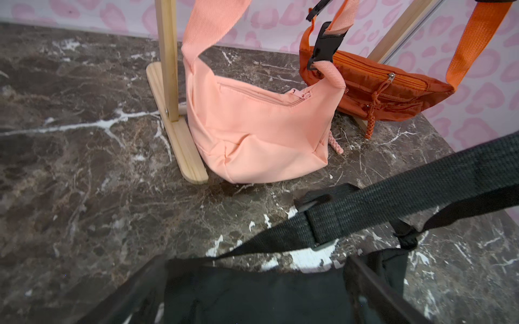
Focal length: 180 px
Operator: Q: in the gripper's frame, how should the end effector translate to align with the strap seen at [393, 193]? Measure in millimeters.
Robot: About 91 mm to the right and 18 mm up.
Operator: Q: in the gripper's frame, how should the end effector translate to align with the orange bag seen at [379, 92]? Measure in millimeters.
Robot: About 266 mm to the right and 37 mm up.
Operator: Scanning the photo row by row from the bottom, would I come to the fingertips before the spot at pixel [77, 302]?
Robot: No.
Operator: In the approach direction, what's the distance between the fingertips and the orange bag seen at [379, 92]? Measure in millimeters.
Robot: That'd be 342 mm.
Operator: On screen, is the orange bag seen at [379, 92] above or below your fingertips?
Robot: In the shot, the orange bag seen at [379, 92] is above the fingertips.
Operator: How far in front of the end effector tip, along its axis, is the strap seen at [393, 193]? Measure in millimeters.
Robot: 33 mm from the fingertips.
